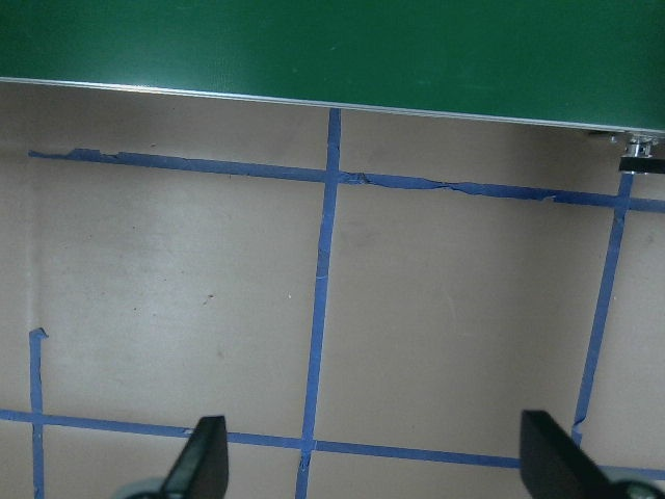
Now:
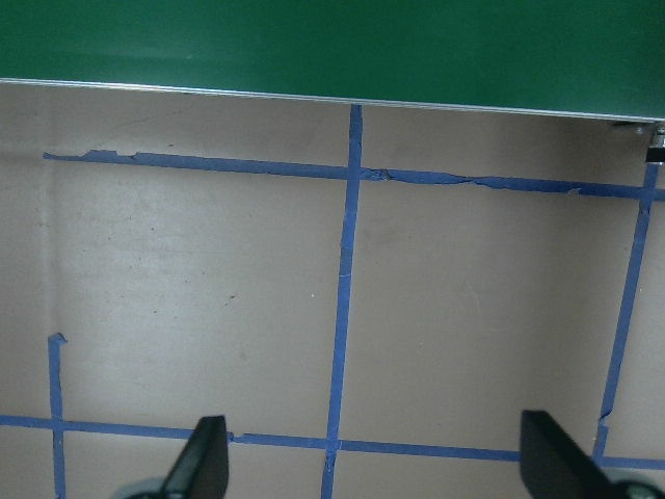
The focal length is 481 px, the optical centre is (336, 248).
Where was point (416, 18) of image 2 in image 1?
[388, 25]
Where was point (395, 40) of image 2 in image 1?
[367, 46]
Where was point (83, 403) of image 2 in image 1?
[63, 398]
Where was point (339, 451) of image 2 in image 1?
[314, 452]
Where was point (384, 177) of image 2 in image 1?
[362, 181]
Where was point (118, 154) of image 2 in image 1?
[102, 153]
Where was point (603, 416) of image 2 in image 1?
[576, 422]
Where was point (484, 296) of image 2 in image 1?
[459, 301]
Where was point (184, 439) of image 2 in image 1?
[164, 436]
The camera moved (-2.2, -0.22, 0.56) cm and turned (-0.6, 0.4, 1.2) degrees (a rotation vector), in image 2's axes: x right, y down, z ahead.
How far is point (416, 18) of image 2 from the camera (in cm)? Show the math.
Match in image 1: (388, 25)
Lens distortion: small
With the camera's turn undone = (388, 25) rotated by (0.6, -0.4, -1.2) degrees = (380, 18)
Disparity in x = 380 - 416 = -36 px
Pixels from centre = 380 - 336 = 44 px
Depth = (focal length × move right - pixels from centre × move ahead) / disparity = (481 × (-2.2) - 44 × 0.56) / (-36) = (-1058.2 - 24.64) / (-36) = -1082.84 / (-36) = 30.1 cm
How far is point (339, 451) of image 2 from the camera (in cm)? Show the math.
Match in image 1: (314, 452)
Lens distortion: small
With the camera's turn undone = (314, 452) rotated by (0.6, -0.4, -1.2) degrees = (315, 447)
Disparity in x = 315 - 339 = -24 px
Pixels from centre = 315 - 336 = -21 px
Depth = (focal length × move right - pixels from centre × move ahead) / disparity = (481 × (-2.2) - (-21) × 0.56) / (-24) = (-1058.2 - (-11.76)) / (-24) = -1046.44 / (-24) = 43.6 cm
